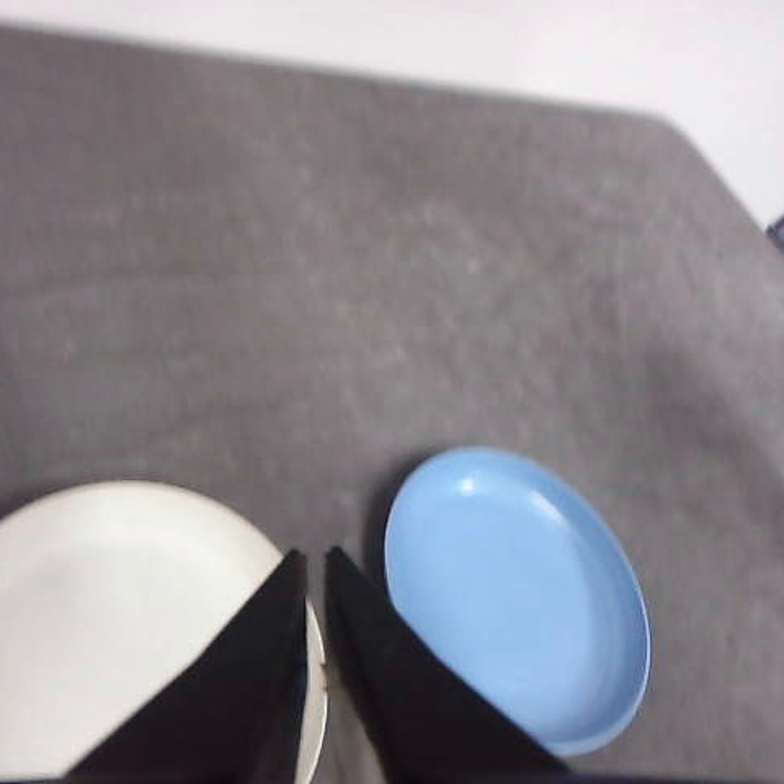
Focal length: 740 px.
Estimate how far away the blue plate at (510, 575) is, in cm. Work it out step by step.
Real span ≈ 19.8 cm
Edges: (405, 484), (642, 694)
Span in the image = √((642 - 405)² + (694 - 484)²) = 317 px
Distance = focal length · real span / span in the image = 740 · 19.8 / 317 = 46.2 cm
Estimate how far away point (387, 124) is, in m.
0.779
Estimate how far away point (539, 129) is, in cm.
90.9
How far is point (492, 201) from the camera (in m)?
0.777
